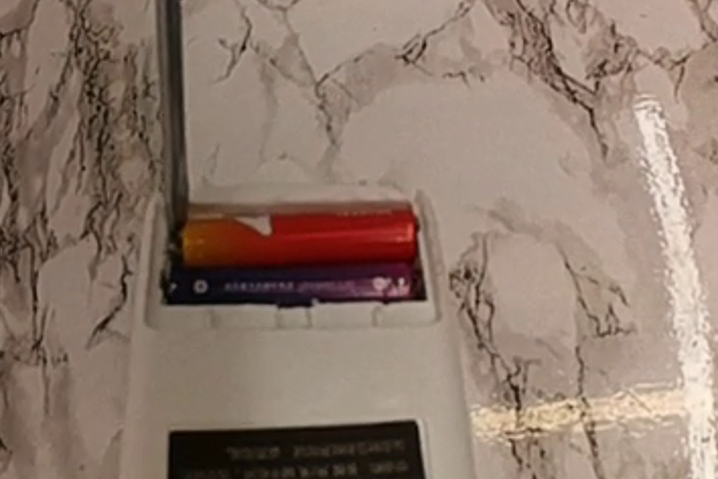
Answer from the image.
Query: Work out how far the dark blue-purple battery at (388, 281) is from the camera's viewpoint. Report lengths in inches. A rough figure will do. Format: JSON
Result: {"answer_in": 5}
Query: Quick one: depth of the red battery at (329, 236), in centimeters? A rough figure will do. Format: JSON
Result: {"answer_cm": 12}
